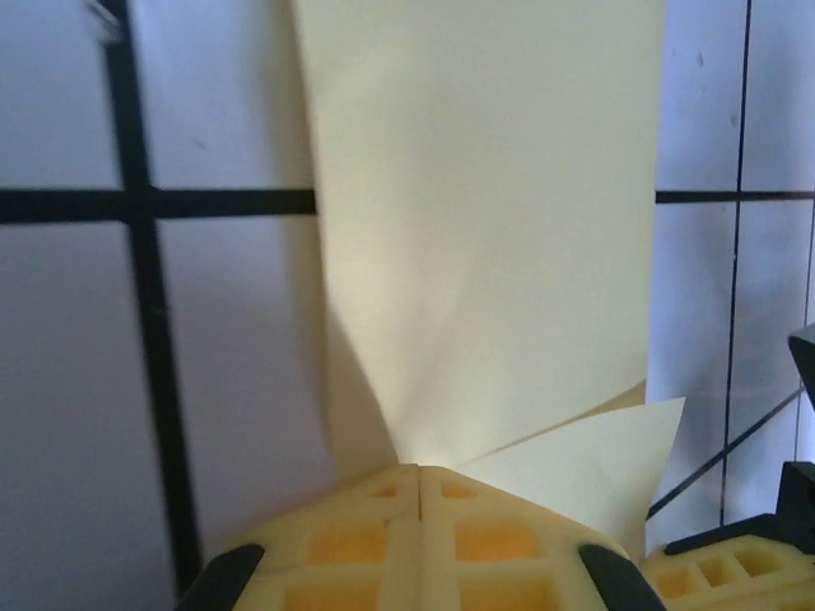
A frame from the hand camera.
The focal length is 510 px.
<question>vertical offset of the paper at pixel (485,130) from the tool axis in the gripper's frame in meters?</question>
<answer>Target offset 0.060 m up.</answer>
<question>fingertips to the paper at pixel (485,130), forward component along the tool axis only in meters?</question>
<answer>0.036 m ahead.</answer>
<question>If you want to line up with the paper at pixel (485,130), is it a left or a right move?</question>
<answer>Pretty sure it's right.</answer>
